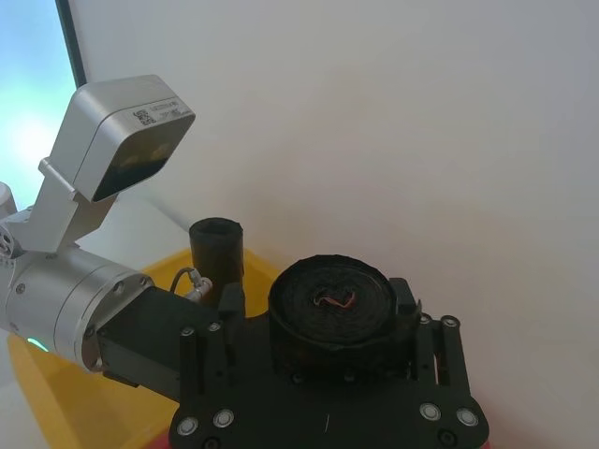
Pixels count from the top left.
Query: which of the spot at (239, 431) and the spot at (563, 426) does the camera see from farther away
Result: Looks like the spot at (563, 426).
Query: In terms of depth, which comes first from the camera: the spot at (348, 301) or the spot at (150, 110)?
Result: The closer one is the spot at (348, 301).
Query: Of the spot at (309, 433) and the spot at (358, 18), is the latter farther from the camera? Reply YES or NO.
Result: YES
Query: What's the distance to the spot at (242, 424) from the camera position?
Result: I'd say 0.104 m.
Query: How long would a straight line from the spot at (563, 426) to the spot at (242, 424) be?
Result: Just about 0.279 m.
